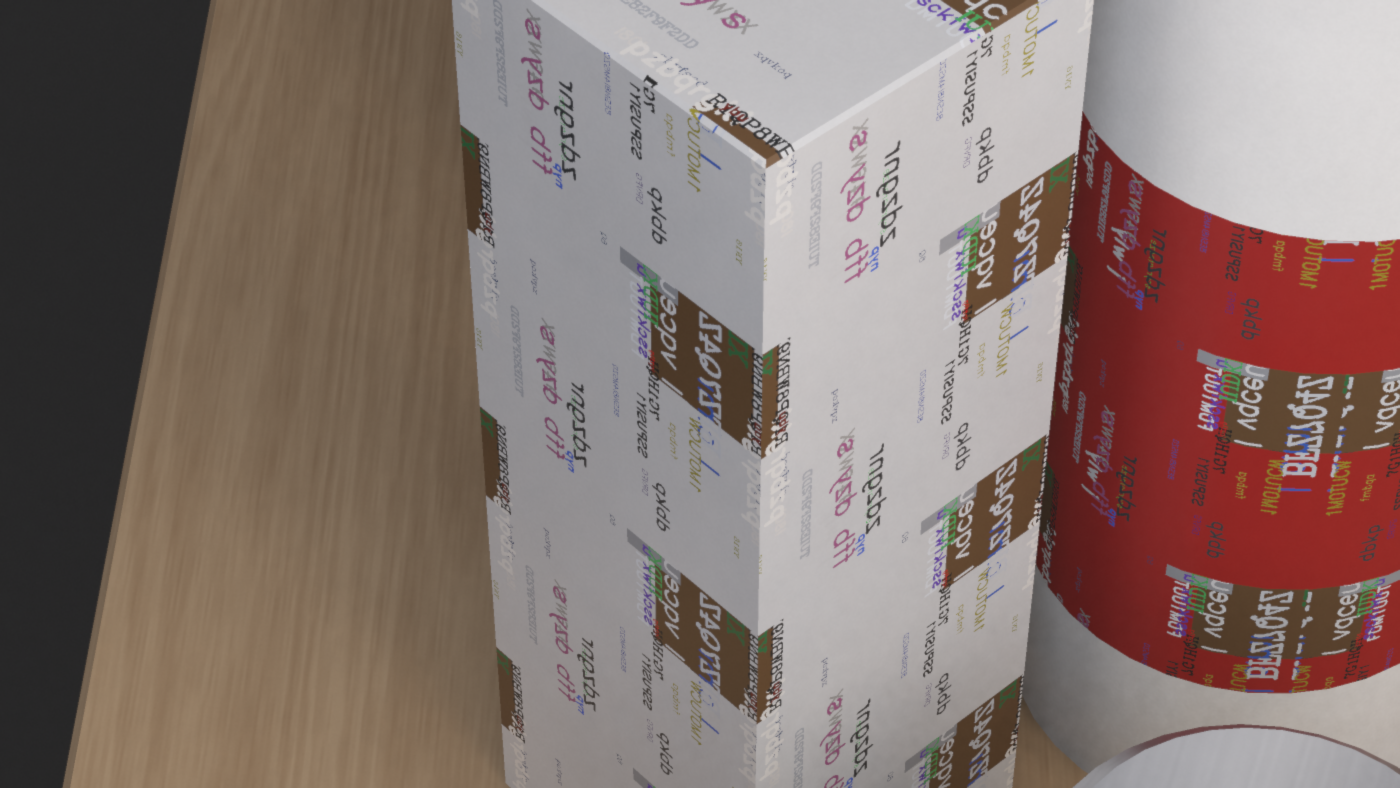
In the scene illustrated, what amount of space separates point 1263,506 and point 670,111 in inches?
6.24

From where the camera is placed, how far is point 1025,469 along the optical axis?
58.7cm

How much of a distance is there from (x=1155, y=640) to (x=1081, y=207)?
0.093 m

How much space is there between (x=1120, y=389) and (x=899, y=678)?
0.064m

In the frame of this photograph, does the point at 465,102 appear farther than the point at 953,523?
No

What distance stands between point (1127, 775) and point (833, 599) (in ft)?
0.204

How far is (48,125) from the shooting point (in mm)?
1749

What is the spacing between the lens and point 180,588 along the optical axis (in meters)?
0.703

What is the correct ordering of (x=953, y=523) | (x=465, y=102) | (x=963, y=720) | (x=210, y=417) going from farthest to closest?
(x=210, y=417)
(x=963, y=720)
(x=953, y=523)
(x=465, y=102)

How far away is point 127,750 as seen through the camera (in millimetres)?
673

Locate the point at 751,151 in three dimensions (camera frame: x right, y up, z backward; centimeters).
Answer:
(0.7, 3.5, -48.2)

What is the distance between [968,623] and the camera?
60.4 centimetres

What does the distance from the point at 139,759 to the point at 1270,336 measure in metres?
0.246

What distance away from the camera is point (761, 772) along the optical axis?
0.580 metres

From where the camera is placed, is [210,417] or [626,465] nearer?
[626,465]

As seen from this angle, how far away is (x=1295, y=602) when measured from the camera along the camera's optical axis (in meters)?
0.613

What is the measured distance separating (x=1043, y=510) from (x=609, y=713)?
94mm

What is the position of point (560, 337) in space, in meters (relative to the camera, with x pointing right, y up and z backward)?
(-0.023, 0.009, -0.554)

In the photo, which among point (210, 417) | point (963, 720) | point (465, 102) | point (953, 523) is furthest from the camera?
point (210, 417)

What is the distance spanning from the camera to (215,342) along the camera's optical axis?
75.5 cm

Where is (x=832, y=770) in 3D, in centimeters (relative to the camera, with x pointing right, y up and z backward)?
(2.3, -6.7, -59.9)

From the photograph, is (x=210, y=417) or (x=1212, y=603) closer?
(x=1212, y=603)

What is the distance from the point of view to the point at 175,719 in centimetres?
67.9
